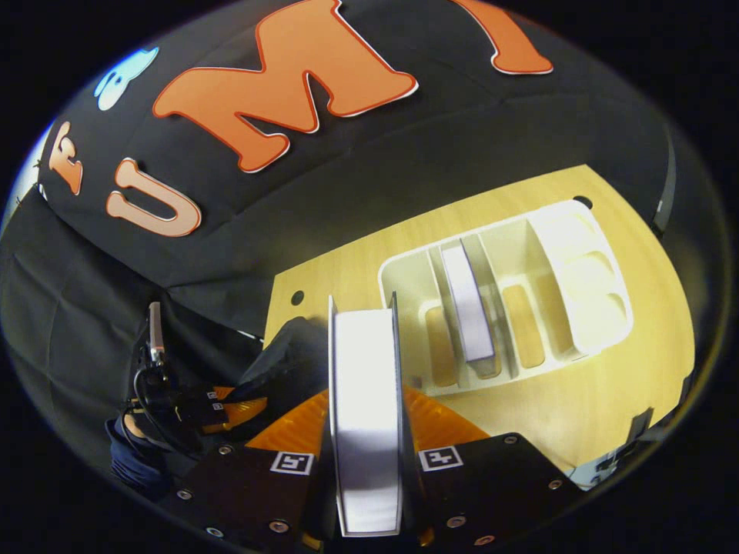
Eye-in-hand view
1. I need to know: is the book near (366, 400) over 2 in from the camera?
Yes
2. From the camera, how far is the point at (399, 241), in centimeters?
62.7 cm
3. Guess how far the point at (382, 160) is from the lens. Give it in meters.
0.424 m
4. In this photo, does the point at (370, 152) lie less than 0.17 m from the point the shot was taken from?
No
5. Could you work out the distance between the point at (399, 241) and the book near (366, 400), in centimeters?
55.2 cm
